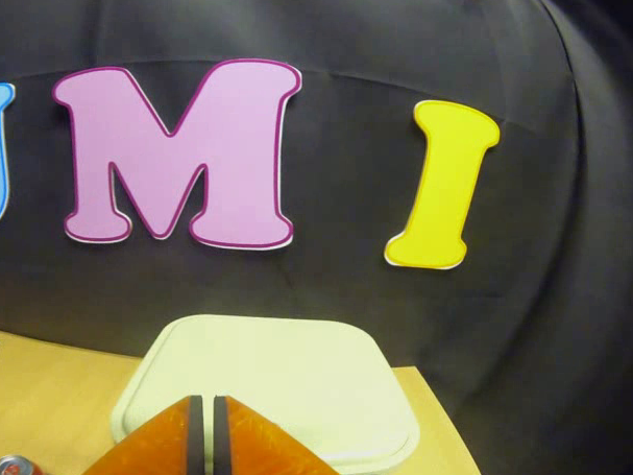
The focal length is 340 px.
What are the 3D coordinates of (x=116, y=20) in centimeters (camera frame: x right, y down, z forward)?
(-24.6, -37.2, 32.8)

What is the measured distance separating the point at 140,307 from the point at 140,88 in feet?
1.364

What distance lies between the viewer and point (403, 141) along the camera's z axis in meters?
0.473

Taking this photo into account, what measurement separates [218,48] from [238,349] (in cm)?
42.0

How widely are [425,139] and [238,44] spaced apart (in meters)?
0.305

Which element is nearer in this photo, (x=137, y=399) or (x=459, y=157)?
(x=137, y=399)

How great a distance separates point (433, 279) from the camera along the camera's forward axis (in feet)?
1.890

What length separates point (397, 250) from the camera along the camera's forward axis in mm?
540

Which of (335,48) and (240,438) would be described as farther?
(335,48)

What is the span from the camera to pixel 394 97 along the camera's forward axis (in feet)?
1.464

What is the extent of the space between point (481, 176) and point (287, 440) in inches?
21.20

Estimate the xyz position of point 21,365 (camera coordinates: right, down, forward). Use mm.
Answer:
(-609, 320, 461)

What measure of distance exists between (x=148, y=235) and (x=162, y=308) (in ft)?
0.534

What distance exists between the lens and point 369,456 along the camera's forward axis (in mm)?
156

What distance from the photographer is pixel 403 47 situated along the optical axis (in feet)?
1.379

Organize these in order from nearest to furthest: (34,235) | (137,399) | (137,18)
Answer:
(137,399) → (137,18) → (34,235)

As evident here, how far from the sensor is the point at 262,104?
41.7cm

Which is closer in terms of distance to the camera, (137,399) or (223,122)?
(137,399)

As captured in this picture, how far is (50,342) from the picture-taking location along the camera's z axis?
22.73 inches

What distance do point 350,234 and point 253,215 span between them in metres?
0.152

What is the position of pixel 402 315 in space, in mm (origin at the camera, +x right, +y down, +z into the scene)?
(167, 158, 605)

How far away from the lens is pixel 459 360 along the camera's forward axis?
67.6cm

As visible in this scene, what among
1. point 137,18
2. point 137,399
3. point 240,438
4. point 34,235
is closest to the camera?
point 240,438
